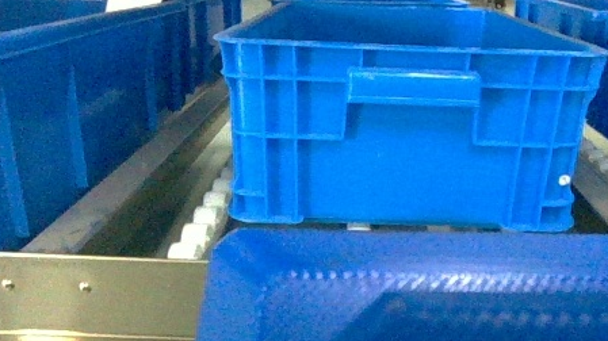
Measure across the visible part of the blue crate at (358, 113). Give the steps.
True size ≈ 29.0 cm
Edges: (232, 110), (583, 120)
Apparent size = √((583 - 232)² + (120 - 110)²) = 351 px
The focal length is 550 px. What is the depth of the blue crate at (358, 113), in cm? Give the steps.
Distance = focal length × true size / apparent size = 550 × 29.0 / 351 = 45.4 cm
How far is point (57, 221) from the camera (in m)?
0.442
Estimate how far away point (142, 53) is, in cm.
65.4
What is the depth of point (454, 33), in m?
0.813
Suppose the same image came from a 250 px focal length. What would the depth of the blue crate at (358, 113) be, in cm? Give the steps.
Distance = focal length × true size / apparent size = 250 × 29.0 / 351 = 20.7 cm
